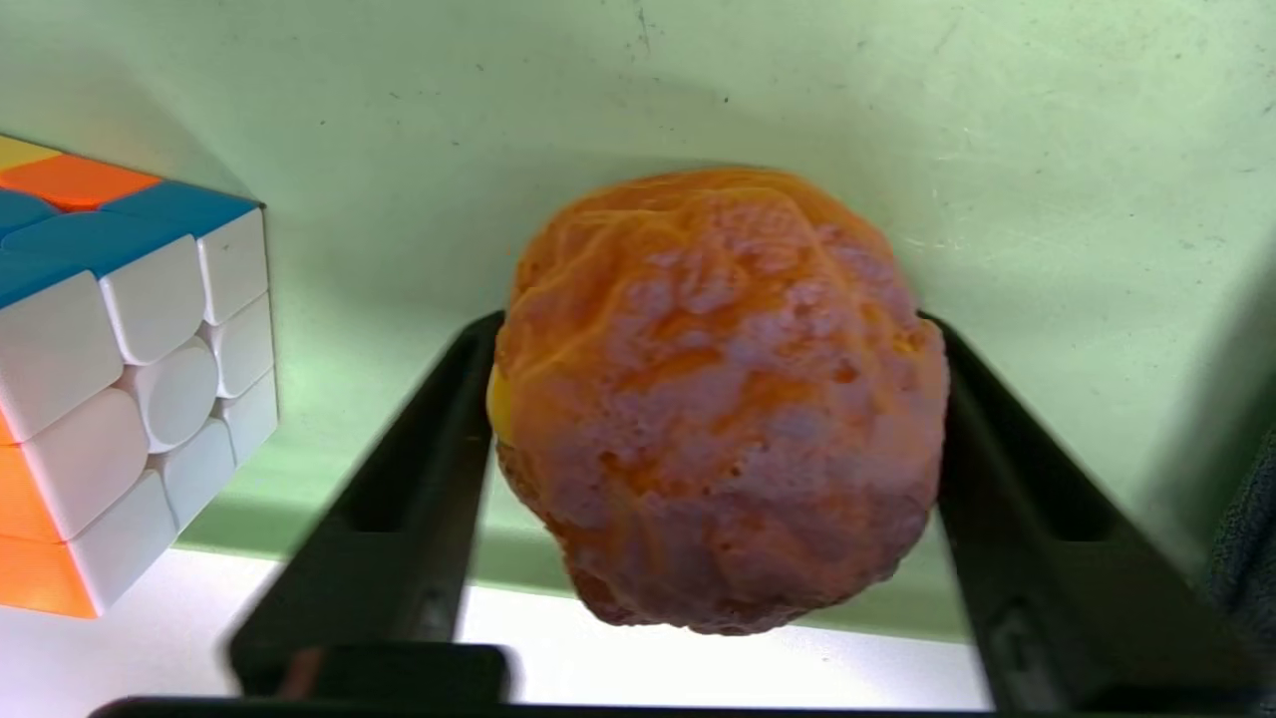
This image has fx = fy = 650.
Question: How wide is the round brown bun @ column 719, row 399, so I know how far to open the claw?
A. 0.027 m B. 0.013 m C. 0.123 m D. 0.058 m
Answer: D

